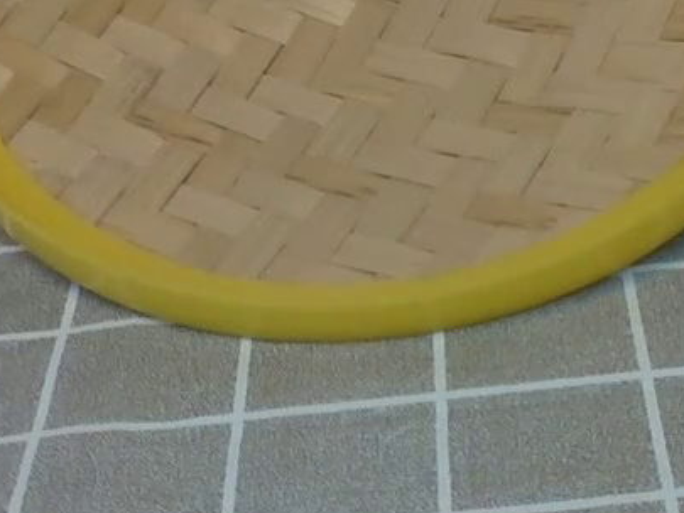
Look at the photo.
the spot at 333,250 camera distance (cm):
38.9
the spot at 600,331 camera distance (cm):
35.8
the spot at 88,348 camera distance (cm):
38.3
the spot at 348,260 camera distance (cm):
38.4
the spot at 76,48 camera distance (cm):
45.0
